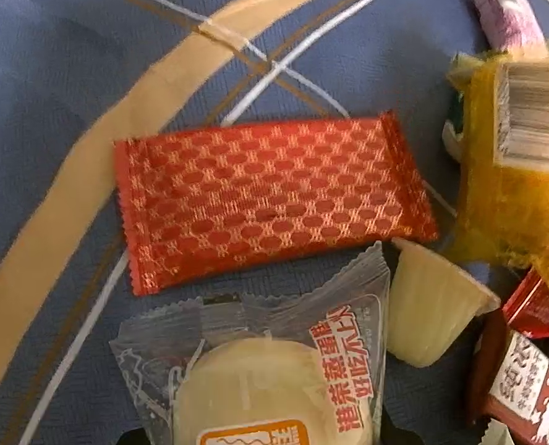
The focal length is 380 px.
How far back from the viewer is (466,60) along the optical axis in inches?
7.07

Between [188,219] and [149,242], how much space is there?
0.052ft

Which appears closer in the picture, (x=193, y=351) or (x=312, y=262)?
(x=193, y=351)

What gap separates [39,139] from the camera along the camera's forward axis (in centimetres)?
13.5

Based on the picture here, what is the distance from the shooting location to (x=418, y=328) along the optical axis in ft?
0.396

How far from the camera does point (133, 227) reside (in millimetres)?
127

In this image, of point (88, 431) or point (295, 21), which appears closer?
point (88, 431)

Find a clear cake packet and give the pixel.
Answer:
(262, 432)

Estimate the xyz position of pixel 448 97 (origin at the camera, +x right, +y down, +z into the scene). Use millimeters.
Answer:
(95, -73, 188)

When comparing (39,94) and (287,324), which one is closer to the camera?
(287,324)

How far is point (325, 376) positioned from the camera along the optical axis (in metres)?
0.081

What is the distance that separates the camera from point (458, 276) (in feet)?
0.379

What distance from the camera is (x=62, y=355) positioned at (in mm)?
113

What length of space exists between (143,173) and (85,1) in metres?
0.122

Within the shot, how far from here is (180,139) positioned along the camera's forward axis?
0.139 m

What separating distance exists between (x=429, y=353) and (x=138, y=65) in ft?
0.554

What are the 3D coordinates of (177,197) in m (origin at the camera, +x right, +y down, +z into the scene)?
(-0.034, -0.010, 0.132)

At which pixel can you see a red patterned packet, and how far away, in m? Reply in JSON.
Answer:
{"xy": [268, 204], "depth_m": 0.137}

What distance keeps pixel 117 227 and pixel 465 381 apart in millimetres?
157
